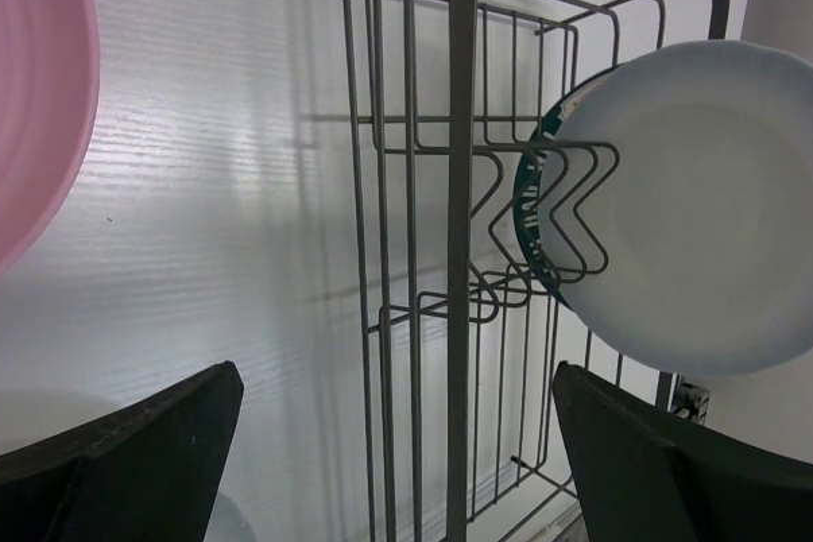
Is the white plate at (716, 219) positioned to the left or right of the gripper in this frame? Right
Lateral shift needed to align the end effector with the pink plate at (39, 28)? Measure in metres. Left 0.117 m
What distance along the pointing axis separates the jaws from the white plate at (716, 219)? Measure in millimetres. Approx. 154 mm
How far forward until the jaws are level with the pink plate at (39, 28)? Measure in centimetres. Approx. 10.0 cm
